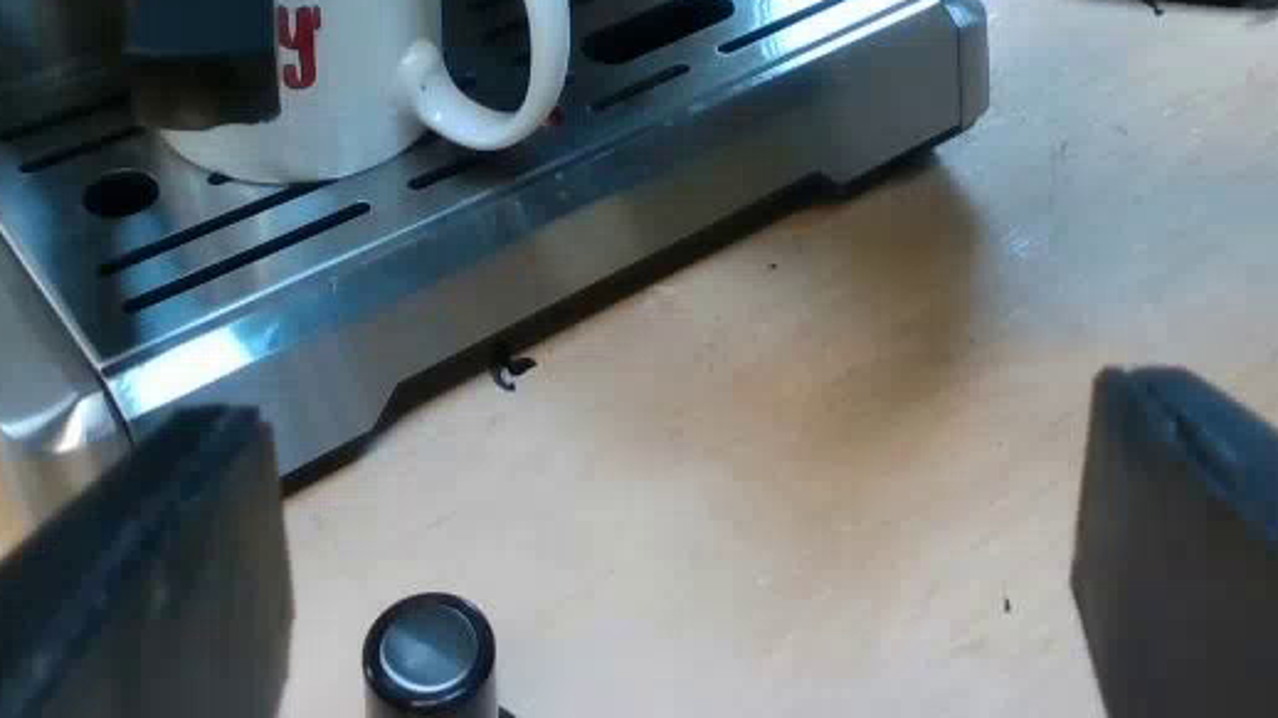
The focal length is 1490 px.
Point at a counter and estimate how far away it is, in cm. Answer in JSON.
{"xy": [886, 346], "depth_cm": 43.8}
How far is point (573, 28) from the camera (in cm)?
45.5
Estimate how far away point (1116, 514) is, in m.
0.11
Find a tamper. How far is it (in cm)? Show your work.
Position in the image: (430, 650)
Endpoints: (363, 655), (494, 655)
Span in the image = 494 - 363 = 131 px
Actual span ~ 2.4 cm
Depth = focal length * actual span / span in the image = 1490 * 2.4 / 131 = 27.3 cm
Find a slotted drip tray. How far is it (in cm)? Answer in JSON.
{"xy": [815, 40], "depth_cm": 45.6}
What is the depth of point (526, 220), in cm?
39.4
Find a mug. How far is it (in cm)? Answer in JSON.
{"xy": [331, 3], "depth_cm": 35.8}
